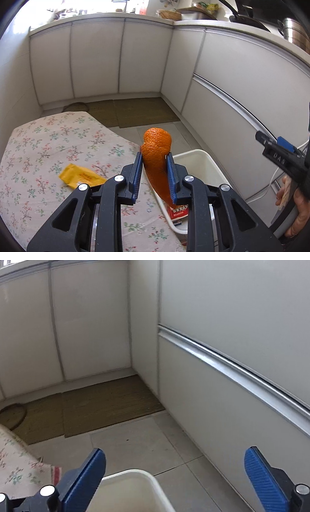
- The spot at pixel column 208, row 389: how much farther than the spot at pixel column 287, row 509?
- 42.8 cm
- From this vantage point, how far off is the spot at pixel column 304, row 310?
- 20.1 cm
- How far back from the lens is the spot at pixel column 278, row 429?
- 28.7 cm
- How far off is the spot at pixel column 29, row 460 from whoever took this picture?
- 34.8 cm
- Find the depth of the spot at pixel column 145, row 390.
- 105.9 cm
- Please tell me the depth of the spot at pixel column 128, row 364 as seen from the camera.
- 112.8 cm
